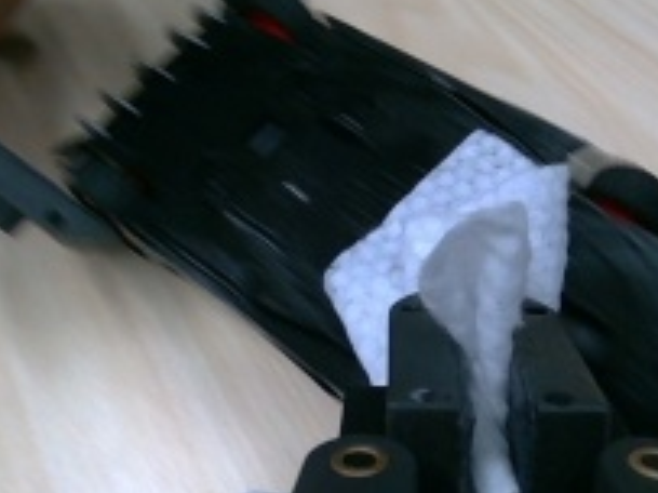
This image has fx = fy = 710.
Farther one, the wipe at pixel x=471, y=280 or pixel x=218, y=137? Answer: pixel x=218, y=137
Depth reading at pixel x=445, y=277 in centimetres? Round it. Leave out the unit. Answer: 9
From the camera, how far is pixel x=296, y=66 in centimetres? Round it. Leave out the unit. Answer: 16
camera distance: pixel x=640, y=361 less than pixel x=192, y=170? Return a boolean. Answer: True
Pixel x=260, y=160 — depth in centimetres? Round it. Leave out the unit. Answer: 15
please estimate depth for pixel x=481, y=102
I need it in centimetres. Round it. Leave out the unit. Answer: 14
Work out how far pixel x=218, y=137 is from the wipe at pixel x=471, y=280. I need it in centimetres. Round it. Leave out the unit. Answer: 8
